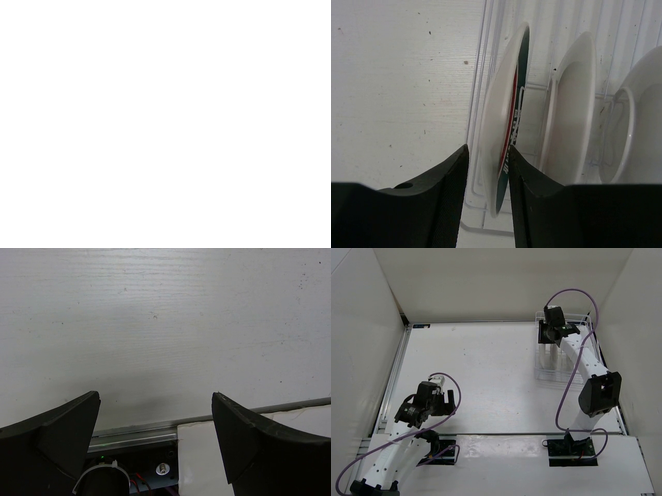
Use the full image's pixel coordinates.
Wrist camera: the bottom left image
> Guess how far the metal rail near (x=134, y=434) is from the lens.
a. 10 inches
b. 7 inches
a.
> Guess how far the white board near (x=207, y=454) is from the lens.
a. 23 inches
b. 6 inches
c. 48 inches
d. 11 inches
d.
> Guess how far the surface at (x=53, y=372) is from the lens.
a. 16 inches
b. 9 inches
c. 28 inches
b.
